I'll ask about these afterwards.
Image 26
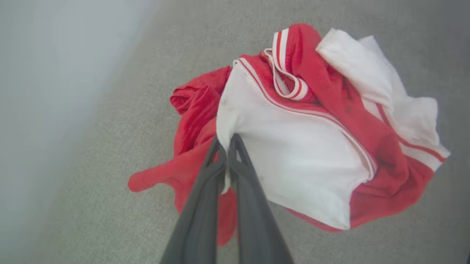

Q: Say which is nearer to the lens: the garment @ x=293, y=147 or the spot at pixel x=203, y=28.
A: the garment @ x=293, y=147
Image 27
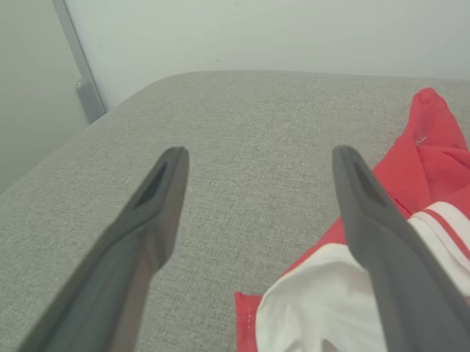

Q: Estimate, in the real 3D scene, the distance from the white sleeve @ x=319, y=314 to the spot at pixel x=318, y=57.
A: 54.7 centimeters
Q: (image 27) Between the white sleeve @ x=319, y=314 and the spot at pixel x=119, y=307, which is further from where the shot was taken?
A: the white sleeve @ x=319, y=314
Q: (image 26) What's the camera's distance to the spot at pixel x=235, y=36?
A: 25.0 centimeters
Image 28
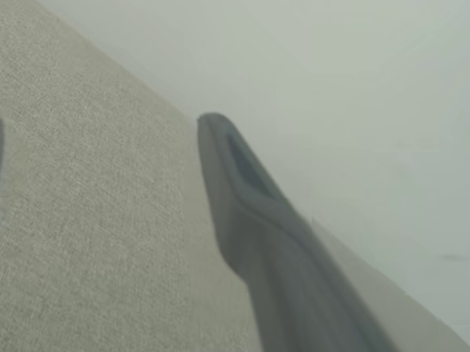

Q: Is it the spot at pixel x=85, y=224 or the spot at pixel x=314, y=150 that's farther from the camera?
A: the spot at pixel x=314, y=150
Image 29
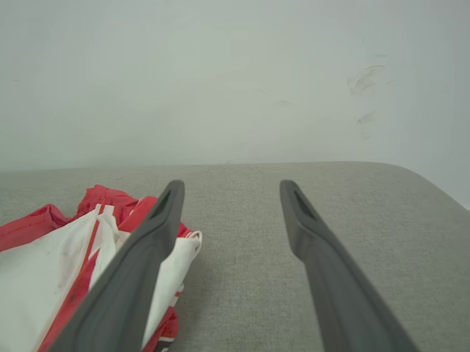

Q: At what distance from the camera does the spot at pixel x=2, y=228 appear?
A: 27.9 centimeters
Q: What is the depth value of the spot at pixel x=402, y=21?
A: 49.4 centimeters
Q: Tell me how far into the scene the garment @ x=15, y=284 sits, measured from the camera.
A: 19.2 centimeters
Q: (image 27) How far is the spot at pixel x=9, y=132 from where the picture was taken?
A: 73.2 centimeters
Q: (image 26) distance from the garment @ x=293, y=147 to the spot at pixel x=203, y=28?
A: 22.7 centimeters
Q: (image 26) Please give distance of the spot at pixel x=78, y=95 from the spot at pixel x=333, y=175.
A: 49.4 centimeters
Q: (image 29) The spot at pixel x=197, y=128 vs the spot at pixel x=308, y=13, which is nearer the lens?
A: the spot at pixel x=308, y=13
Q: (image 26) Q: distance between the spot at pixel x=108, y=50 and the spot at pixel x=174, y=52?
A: 25.9 centimeters
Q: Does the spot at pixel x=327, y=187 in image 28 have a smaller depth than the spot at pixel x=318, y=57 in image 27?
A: no
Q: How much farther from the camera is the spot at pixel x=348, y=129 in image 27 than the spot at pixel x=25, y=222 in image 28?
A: 7.9 centimeters
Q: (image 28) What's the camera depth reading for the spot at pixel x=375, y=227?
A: 87.4 centimeters
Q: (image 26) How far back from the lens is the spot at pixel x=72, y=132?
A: 39.9 centimeters
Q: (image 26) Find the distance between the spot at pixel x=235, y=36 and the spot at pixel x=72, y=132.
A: 42.0 centimeters
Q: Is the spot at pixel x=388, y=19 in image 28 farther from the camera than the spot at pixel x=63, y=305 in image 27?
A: yes
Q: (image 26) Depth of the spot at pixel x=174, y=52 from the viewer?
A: 26.5 centimeters
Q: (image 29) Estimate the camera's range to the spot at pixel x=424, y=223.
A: 29.2 centimeters
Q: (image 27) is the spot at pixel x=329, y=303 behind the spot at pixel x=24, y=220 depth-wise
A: no
